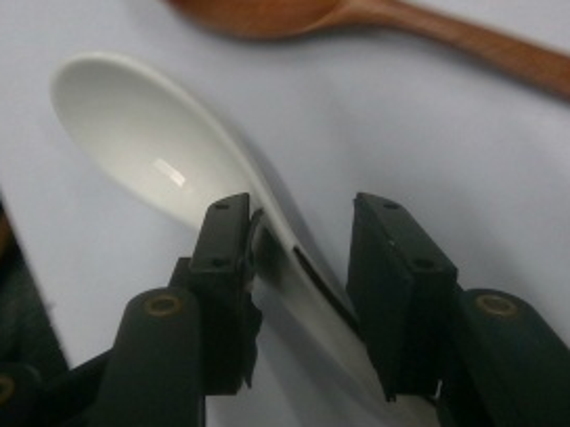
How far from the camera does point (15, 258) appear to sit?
196 mm

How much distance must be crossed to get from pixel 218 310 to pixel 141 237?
0.140 feet

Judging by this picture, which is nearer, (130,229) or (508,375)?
(508,375)

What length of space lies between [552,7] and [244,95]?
0.10 meters

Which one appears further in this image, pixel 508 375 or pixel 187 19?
pixel 187 19

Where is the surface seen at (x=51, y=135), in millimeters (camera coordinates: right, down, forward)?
(-67, -23, 127)

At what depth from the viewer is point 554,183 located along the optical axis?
0.407ft

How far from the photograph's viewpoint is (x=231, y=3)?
126 mm

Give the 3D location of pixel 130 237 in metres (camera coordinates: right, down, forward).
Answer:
(-0.037, 0.006, 0.106)

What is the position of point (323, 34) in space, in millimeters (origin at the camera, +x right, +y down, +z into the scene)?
(11, -54, 136)

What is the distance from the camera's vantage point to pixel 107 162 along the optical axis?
0.11 meters

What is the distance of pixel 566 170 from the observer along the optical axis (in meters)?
0.12

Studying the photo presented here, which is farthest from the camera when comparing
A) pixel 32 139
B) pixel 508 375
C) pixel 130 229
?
pixel 32 139

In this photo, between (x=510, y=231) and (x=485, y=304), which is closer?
(x=485, y=304)

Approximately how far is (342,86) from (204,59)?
0.04m

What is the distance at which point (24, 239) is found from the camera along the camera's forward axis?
0.12m

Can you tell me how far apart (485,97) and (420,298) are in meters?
0.08

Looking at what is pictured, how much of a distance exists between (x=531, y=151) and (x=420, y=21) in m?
0.05

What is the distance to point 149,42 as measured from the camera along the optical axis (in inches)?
5.38

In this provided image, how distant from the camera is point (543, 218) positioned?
121 mm

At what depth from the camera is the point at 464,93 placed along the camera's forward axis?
0.13 meters

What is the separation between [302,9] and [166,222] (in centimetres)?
7.1

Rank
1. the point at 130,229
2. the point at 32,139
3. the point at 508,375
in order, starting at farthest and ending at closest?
the point at 32,139 → the point at 130,229 → the point at 508,375
